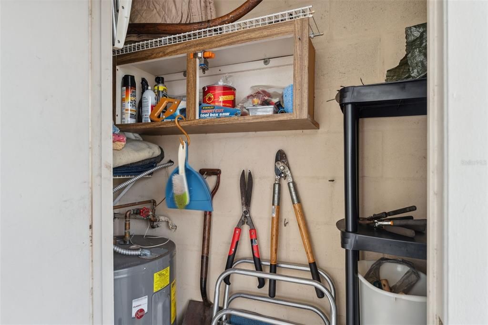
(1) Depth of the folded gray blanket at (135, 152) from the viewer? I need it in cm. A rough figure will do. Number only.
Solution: 147
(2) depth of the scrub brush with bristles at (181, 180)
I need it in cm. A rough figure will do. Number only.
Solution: 148
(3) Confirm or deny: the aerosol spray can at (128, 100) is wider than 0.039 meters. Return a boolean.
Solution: True
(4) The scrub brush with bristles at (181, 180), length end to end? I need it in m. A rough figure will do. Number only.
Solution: 0.30
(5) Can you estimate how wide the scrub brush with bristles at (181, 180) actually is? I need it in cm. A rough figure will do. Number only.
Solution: 7
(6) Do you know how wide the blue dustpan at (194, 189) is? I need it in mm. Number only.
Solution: 208
